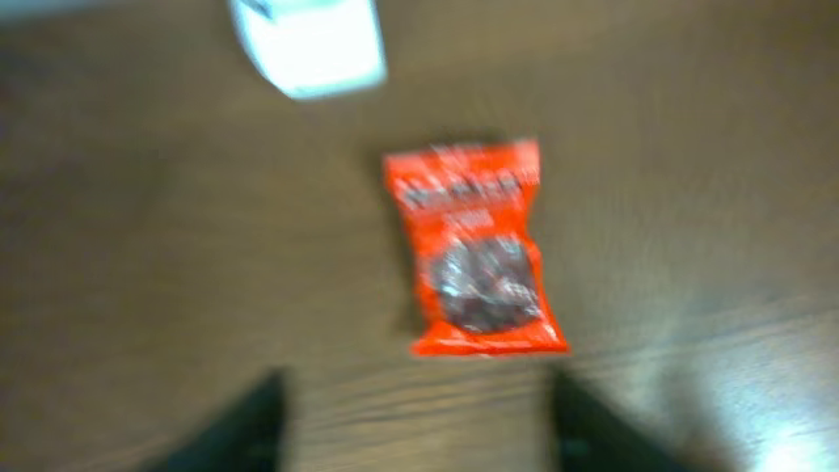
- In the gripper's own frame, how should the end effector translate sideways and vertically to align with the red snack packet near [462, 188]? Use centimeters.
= right by 3 / down by 4
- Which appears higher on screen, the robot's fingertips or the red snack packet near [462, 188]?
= the red snack packet near [462, 188]
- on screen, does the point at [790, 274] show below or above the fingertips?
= above
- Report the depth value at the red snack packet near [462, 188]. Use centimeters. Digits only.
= 32
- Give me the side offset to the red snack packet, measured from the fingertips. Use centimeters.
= right by 3
